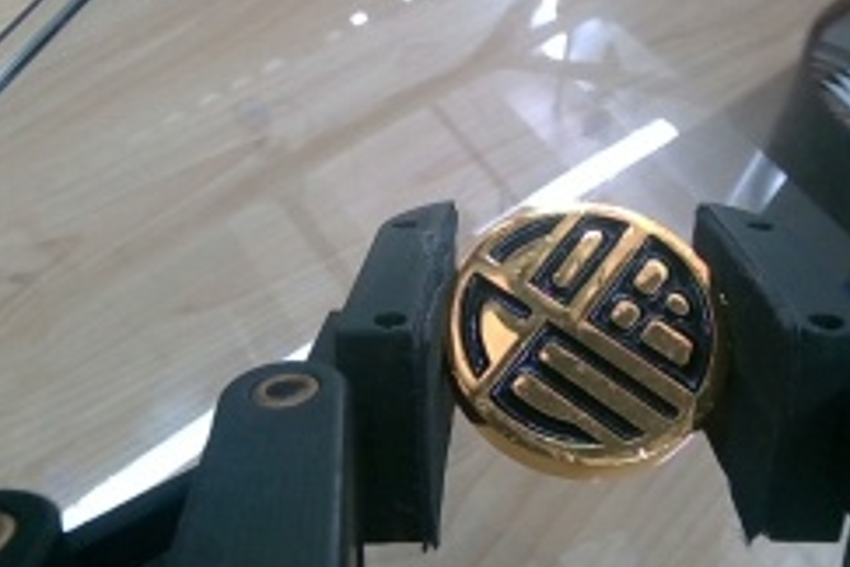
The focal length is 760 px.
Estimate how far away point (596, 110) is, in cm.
29.5
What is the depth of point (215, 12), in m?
0.333
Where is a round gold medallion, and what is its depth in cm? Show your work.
Pixel: (582, 337)
Endpoints: (585, 208), (585, 474)
Apparent span = 474 - 208 = 266 px
True span ≈ 3.4 cm
Distance from the camera = focal length · true span / apparent span = 760 · 3.4 / 266 = 9.7 cm
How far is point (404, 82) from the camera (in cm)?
30.6
